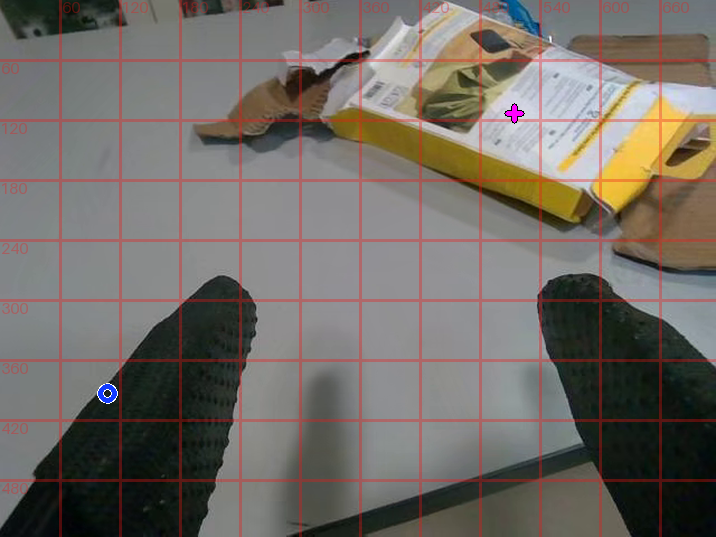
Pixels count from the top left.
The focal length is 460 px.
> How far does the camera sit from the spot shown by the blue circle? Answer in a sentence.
The camera sees the spot shown by the blue circle at a depth of 6.3 centimetres.
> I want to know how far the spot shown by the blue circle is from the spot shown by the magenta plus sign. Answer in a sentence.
The Euclidean distance from the spot shown by the blue circle to the spot shown by the magenta plus sign measures 23.6 centimetres.
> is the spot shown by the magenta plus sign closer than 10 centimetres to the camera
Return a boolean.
false
